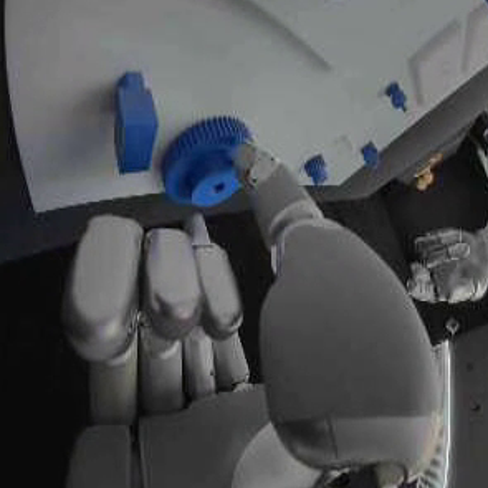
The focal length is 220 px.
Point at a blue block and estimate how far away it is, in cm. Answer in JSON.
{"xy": [136, 124], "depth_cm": 6.2}
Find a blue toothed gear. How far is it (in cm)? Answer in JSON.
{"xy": [205, 162], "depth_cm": 12.0}
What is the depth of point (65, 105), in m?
0.062
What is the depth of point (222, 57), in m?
0.082
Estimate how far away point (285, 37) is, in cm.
8.4
